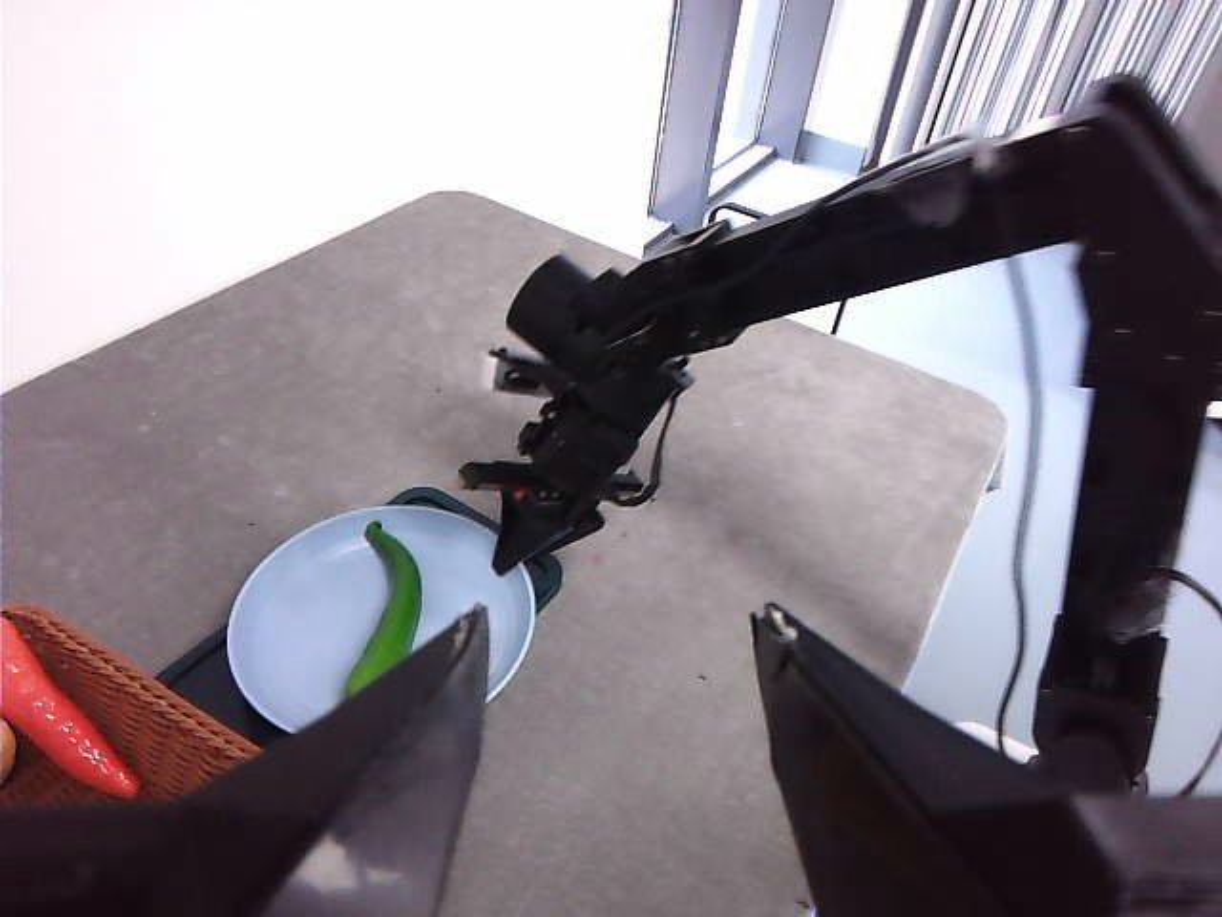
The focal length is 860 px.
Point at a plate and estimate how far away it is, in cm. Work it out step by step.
Location: (308, 610)
Edge pixels: (227, 637), (532, 586)
Size in pixels = √((532 − 227)² + (637 − 586)²) = 309 px
Real size ≈ 21.1 cm
Depth = focal length × real size ÷ size in pixels = 860 × 21.1 ÷ 309 = 58.7 cm
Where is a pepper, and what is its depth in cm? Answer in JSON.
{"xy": [35, 705], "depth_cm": 49.4}
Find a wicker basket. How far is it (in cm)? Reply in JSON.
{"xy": [167, 740], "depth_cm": 49.6}
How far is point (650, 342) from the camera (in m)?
0.507
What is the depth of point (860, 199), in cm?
42.1
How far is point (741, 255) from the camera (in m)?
0.462
